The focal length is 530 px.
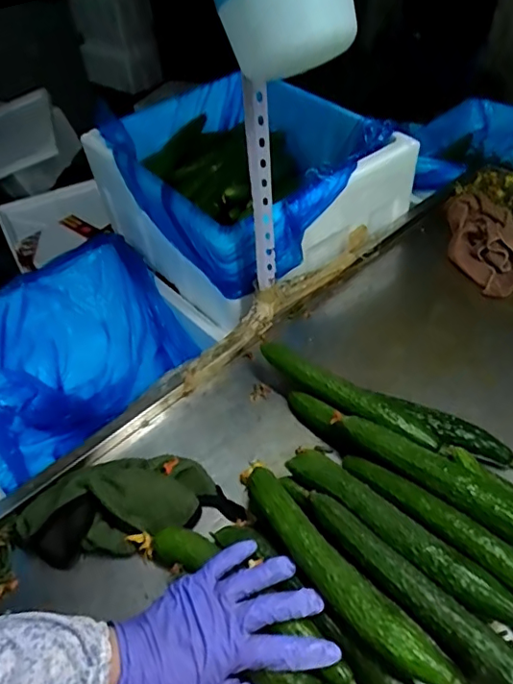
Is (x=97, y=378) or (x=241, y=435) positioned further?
(x=97, y=378)

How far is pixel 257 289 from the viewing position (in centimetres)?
72.9

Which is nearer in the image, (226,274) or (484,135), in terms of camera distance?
(226,274)

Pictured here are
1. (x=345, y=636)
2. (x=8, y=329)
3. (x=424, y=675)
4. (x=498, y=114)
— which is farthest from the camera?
(x=498, y=114)

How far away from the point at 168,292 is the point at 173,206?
0.718 ft

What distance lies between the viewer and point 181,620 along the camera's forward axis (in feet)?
1.471

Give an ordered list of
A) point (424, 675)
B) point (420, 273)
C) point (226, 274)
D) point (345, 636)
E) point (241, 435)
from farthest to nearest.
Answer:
point (420, 273), point (226, 274), point (241, 435), point (345, 636), point (424, 675)

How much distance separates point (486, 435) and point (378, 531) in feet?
0.606

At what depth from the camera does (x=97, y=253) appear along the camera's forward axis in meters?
1.055

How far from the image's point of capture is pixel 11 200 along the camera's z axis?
2.633 m

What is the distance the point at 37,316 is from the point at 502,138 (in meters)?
1.172

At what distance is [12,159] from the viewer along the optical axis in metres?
2.368

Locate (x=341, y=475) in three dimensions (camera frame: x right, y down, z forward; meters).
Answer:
(0.084, 0.132, 0.530)

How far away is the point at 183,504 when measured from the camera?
56.3 centimetres

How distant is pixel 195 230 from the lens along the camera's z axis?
75.1 centimetres

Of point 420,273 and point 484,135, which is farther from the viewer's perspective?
point 484,135

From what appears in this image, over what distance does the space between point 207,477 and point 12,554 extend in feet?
0.699

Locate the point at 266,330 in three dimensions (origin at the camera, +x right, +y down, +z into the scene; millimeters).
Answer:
(14, -16, 750)

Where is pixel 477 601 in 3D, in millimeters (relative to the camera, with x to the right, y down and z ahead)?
(185, 217, 446)

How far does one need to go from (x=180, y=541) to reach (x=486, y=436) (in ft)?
1.140

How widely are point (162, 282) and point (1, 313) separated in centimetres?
32.3

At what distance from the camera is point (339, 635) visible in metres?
0.456

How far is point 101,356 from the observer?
1089 mm
